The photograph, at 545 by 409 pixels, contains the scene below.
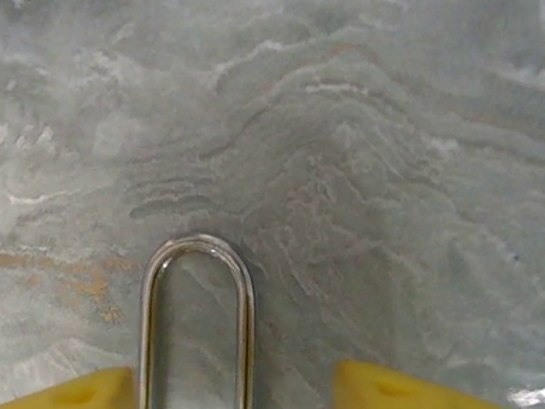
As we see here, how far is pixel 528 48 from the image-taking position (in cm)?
10.1

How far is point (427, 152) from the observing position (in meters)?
0.105

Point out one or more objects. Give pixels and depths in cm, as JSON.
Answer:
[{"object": "silvery shackle", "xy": [196, 246], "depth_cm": 11.3}]

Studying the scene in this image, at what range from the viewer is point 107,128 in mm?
112

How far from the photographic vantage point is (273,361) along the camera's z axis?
0.114 meters

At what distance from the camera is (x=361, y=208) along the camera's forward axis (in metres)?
0.108

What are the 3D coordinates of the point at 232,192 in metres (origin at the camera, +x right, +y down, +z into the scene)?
(-0.008, -0.002, 0.110)

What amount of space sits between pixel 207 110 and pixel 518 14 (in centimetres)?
5.9

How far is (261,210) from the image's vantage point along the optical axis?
11.0 cm

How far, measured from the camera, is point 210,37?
10.7 cm

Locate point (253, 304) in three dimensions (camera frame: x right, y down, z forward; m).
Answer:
(-0.004, 0.020, 0.113)

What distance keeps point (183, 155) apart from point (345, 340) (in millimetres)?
49

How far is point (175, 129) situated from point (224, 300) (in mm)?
36

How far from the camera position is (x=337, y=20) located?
0.104 m

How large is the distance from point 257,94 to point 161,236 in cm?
3.5
